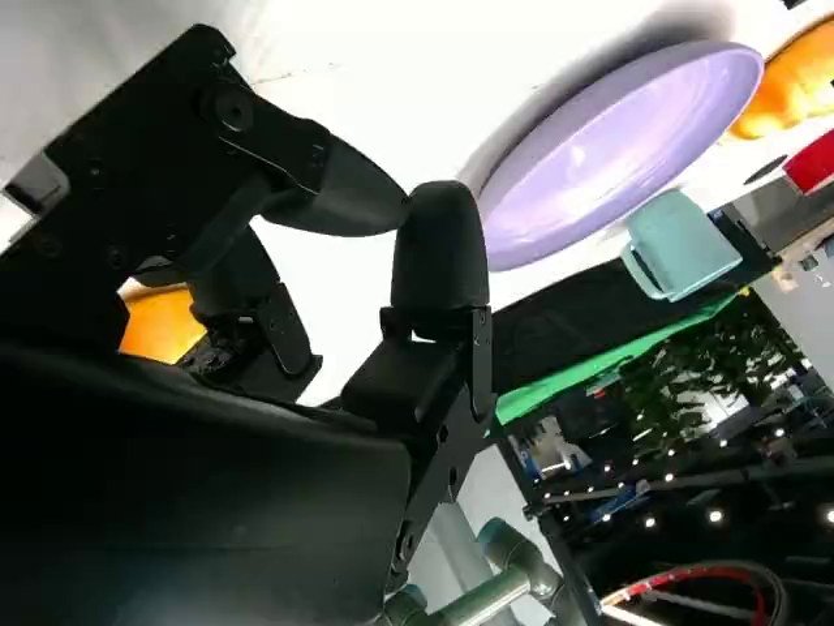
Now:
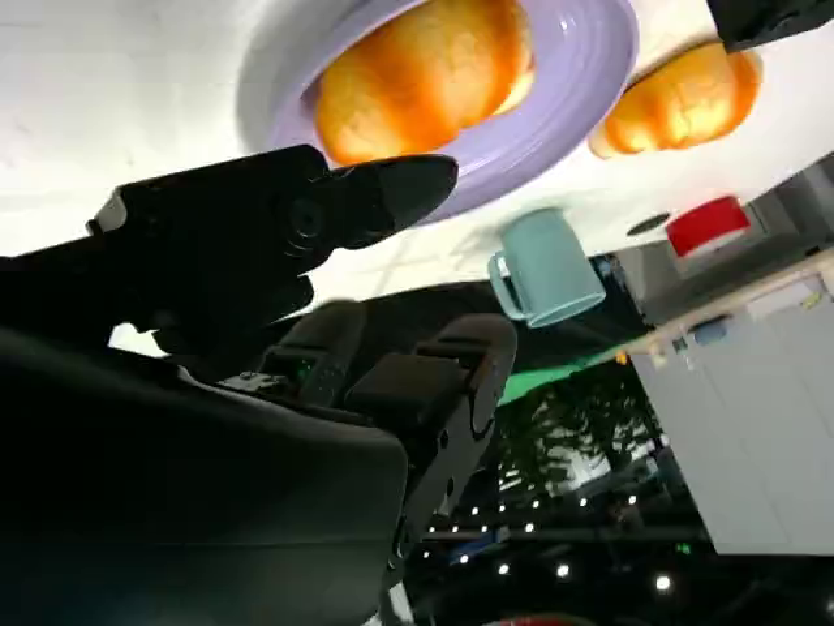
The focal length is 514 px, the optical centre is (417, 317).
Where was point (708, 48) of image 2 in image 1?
[823, 30]
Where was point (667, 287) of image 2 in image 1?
[783, 207]
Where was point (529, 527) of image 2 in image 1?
[669, 476]
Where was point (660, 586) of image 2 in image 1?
[831, 519]
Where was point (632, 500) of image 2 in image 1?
[780, 432]
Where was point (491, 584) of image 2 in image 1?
[640, 540]
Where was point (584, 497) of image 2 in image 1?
[724, 437]
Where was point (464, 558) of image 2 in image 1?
[606, 517]
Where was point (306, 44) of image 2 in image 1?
[495, 155]
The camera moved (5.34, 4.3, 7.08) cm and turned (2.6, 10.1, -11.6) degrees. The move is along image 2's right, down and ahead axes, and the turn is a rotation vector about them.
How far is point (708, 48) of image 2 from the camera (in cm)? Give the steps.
Same point in image 1: (823, 30)
Lens distortion: small
Without the rotation = (823, 30) rotated by (-2.6, -10.1, 11.6) degrees = (726, 157)
Parallax in y = 157 - 48 = 109 px
Pixels from centre = 157 - 317 = -160 px
Depth = (focal length * move down - pixels from centre * move ahead) / parallax = (514 * 4.3 - (-160) * 7.08) / 109 = (2210.2 - (-1132.8)) / 109 = 3343 / 109 = 30.7 cm
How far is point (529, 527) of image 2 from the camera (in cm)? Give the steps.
Same point in image 1: (669, 476)
Lens distortion: small
Without the rotation = (669, 476) rotated by (-2.6, -10.1, 11.6) degrees = (532, 528)
Parallax in x = 532 - 529 = 3 px, too small to triangulate
Depth: about 471.1 cm
